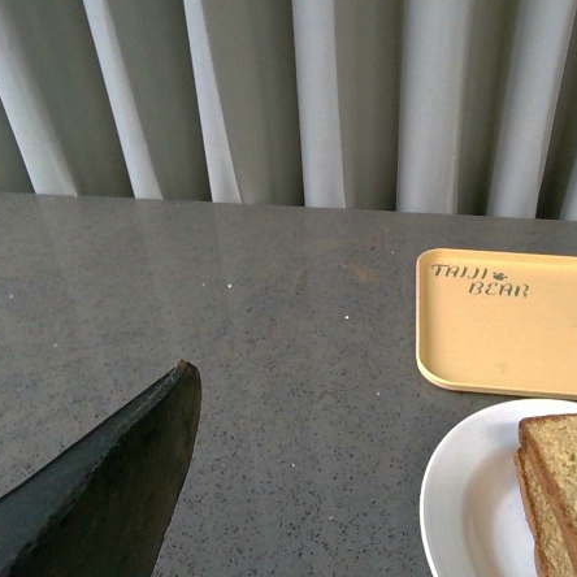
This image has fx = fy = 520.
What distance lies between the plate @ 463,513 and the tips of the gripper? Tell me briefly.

Straight-line range from the fingertips to the plate @ 463,513: 27.1 centimeters.

